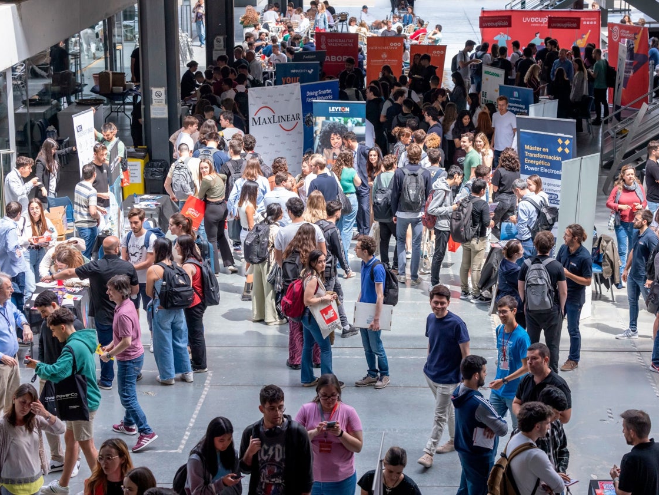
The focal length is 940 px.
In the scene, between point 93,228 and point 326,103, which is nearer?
point 93,228

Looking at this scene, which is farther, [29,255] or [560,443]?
[29,255]

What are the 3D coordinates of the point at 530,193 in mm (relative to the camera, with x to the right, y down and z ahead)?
(2345, -628, 10941)

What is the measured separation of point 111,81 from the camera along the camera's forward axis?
23.2 meters

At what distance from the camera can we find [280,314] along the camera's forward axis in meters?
11.2

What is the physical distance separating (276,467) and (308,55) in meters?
19.4

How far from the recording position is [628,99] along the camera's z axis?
2278 cm

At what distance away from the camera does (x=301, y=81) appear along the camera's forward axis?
20.2m

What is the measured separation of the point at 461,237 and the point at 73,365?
18.1 feet

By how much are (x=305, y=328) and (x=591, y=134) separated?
575 inches

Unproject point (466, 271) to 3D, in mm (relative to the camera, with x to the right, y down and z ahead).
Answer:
(1737, 309, 11860)

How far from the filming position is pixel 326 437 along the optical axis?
635 centimetres

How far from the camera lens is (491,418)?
257 inches

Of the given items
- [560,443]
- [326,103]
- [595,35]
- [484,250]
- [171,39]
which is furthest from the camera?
[595,35]

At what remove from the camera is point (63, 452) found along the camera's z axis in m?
7.94

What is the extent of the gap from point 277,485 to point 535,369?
210 cm

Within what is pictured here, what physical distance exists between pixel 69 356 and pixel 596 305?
280 inches

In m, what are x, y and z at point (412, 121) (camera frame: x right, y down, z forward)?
(1.27, -1.92, 14.33)

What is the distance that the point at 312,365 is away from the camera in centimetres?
937

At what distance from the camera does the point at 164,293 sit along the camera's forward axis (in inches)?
345

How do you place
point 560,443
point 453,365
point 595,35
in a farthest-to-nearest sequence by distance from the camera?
point 595,35
point 453,365
point 560,443

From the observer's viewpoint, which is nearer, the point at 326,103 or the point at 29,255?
the point at 29,255

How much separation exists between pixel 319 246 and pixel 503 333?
2.74 m
